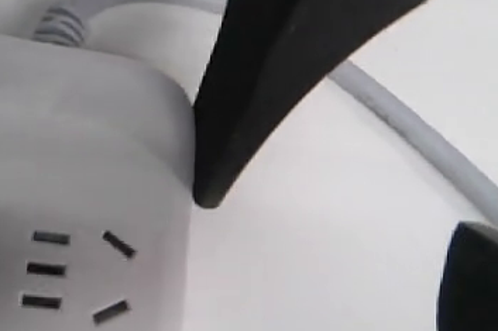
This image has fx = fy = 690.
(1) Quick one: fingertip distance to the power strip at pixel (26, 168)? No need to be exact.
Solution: 5 cm.
